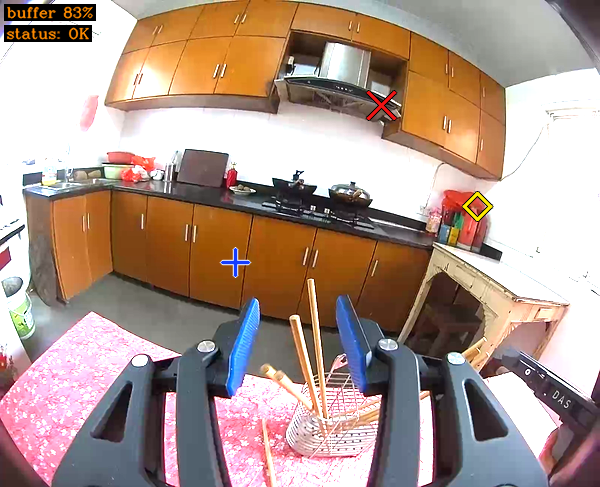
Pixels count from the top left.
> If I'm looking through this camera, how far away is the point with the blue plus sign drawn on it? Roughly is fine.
About 1.4m.
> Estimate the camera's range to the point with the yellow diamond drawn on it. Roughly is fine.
The camera is 1.5m from the point with the yellow diamond drawn on it.
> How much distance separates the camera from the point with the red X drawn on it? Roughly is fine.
Around 1.2m.
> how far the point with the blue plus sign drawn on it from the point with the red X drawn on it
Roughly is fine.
About 1.4m apart.
